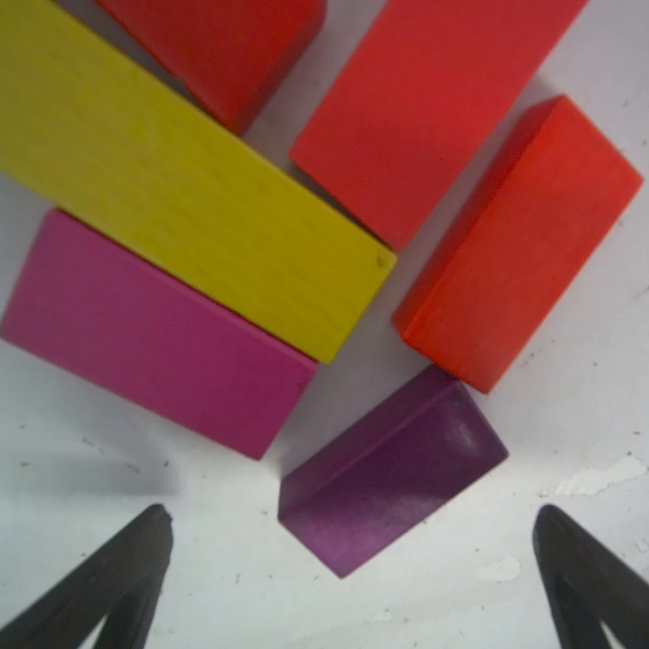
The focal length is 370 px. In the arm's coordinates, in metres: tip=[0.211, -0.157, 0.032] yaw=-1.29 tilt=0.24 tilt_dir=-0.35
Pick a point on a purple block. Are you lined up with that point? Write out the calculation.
Purple block: at (424, 444)
Where the gripper would land: (356, 523)
Error right in the picture: about 0.017 m
Error up in the picture: about 0.021 m
Picture right, in the arm's axes = (cos(yaw), sin(yaw)) = (cos(-1.29), sin(-1.29)) = (0.277, -0.961)
Picture up, in the arm's axes = (-sin(yaw), cos(yaw)) = (0.961, 0.277)
Move = error right * picture right + error up * picture up = 0.017 * (0.277, -0.961) + 0.021 * (0.961, 0.277) = (0.025, -0.011) m
Target = tip + move = (0.211, -0.157) + (0.025, -0.011) = (0.236, -0.168) m
Length of the move = sqrt(0.025^2 + (-0.011)^2) = 0.027 m
Lined up (within 0.02 m)? 0.027 >= 0.02, so no
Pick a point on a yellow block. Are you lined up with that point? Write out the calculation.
Yellow block: at (10, 79)
Where the gripper would land: (356, 523)
Error right in the picture: about -0.059 m
Error up in the picture: about 0.095 m
Picture right, in the arm's axes = (cos(yaw), sin(yaw)) = (cos(-1.29), sin(-1.29)) = (0.277, -0.961)
Picture up, in the arm's axes = (-sin(yaw), cos(yaw)) = (0.961, 0.277)
Move = error right * picture right + error up * picture up = -0.059 * (0.277, -0.961) + 0.095 * (0.961, 0.277) = (0.075, 0.083) m
Target = tip + move = (0.211, -0.157) + (0.075, 0.083) = (0.286, -0.074) m
Length of the move = sqrt(0.075^2 + 0.083^2) = 0.112 m
Lined up (within 0.02 m)? 0.112 >= 0.02, so no
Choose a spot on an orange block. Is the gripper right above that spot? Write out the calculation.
Orange block: at (557, 187)
Where the gripper would land: (356, 523)
Error right in the picture: about 0.045 m
Error up in the picture: about 0.079 m
Picture right, in the arm's axes = (cos(yaw), sin(yaw)) = (cos(-1.29), sin(-1.29)) = (0.277, -0.961)
Picture up, in the arm's axes = (-sin(yaw), cos(yaw)) = (0.961, 0.277)
Move = error right * picture right + error up * picture up = 0.045 * (0.277, -0.961) + 0.079 * (0.961, 0.277) = (0.088, -0.021) m
Target = tip + move = (0.211, -0.157) + (0.088, -0.021) = (0.299, -0.178) m
Length of the move = sqrt(0.088^2 + (-0.021)^2) = 0.090 m
Lined up (within 0.02 m)? 0.090 >= 0.02, so no
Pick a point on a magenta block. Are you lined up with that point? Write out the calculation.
Magenta block: at (100, 314)
Where the gripper would land: (356, 523)
Error right in the picture: about -0.053 m
Error up in the picture: about 0.056 m
Picture right, in the arm's axes = (cos(yaw), sin(yaw)) = (cos(-1.29), sin(-1.29)) = (0.277, -0.961)
Picture up, in the arm's axes = (-sin(yaw), cos(yaw)) = (0.961, 0.277)
Move = error right * picture right + error up * picture up = -0.053 * (0.277, -0.961) + 0.056 * (0.961, 0.277) = (0.039, 0.066) m
Target = tip + move = (0.211, -0.157) + (0.039, 0.066) = (0.250, -0.091) m
Length of the move = sqrt(0.039^2 + 0.066^2) = 0.077 m
Lined up (within 0.02 m)? 0.077 >= 0.02, so no
